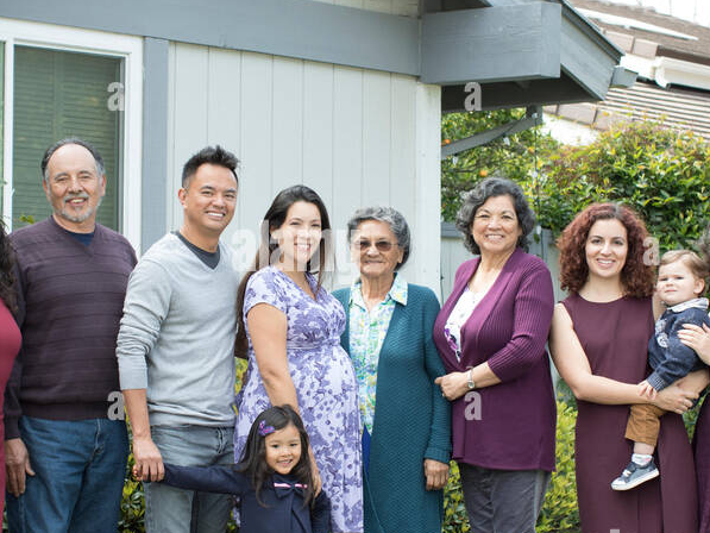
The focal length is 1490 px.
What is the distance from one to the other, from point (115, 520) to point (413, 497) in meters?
1.16

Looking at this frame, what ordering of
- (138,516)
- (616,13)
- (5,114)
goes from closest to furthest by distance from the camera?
(138,516) < (5,114) < (616,13)

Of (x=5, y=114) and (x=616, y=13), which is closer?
(x=5, y=114)

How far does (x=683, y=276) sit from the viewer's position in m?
5.78

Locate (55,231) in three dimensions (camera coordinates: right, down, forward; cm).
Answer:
(-111, -13, 545)

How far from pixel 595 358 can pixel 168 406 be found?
1668 mm

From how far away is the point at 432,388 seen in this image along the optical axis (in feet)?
19.4

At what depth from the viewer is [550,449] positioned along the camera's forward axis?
19.4 ft

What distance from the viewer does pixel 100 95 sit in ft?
27.3

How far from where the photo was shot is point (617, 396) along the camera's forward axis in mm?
5689

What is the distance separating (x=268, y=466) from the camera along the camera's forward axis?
5.39 meters

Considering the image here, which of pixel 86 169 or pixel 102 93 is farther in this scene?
pixel 102 93

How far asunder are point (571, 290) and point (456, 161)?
11.0m

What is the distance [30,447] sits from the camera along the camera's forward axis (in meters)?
5.26

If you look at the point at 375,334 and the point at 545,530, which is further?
the point at 545,530

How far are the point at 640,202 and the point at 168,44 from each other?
6.31 metres

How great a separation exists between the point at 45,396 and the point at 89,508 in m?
0.50

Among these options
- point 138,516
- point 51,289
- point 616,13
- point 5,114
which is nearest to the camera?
point 51,289

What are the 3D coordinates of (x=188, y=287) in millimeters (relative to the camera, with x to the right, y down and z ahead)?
(-606, 76, 5386)

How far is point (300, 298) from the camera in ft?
18.1

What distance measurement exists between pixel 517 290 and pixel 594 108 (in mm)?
15036

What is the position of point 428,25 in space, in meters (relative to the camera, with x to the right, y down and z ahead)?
(0.48, -1.57, 9.77)

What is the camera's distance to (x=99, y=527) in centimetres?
551
